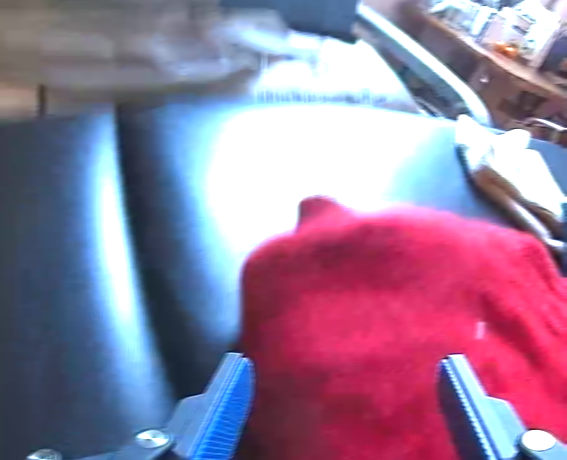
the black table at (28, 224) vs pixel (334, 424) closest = pixel (334, 424)
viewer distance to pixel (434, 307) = 163 mm
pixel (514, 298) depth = 169 mm
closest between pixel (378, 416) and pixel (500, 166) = pixel (378, 416)
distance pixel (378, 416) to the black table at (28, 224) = 241 mm
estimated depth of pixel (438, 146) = 462 mm
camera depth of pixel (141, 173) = 291 mm
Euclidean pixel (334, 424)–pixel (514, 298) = 107 mm
